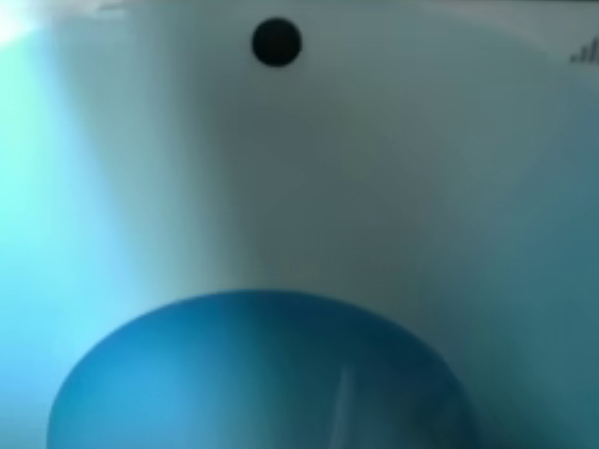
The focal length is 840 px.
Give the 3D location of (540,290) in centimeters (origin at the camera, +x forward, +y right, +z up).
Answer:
(7.0, 2.0, -0.6)

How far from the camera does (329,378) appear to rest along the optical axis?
7.3 centimetres

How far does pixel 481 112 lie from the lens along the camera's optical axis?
0.063m

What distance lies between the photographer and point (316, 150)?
6.4 centimetres

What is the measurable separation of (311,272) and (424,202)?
11 mm

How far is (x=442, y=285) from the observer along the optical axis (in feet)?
0.227

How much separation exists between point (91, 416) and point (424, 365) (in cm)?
3.0

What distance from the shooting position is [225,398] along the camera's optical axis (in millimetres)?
73

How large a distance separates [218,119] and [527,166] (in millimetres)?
24

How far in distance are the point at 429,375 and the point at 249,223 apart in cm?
2.1

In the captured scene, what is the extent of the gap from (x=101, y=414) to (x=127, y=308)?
0.037 ft

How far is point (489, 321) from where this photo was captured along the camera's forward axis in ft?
0.233

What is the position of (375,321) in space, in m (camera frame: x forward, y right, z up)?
(0.070, 0.006, -0.008)

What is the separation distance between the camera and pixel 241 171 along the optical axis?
0.064 m

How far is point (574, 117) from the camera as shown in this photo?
6.3 centimetres

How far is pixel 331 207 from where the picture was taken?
6.6cm

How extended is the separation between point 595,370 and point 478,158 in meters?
0.024

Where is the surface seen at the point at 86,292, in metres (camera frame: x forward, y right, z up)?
(0.068, -0.018, -0.006)
